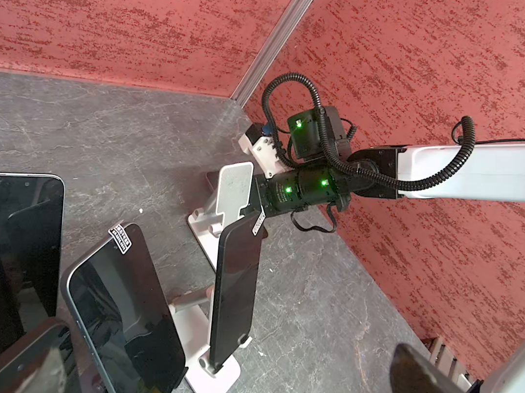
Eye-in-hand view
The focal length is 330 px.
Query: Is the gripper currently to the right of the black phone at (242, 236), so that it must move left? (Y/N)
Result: N
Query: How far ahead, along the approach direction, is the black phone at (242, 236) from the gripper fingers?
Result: About 198 mm along the axis.
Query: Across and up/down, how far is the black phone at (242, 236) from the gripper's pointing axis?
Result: Go 18 mm right and 102 mm down.
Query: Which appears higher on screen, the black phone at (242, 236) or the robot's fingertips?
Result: The black phone at (242, 236) is higher in the image.
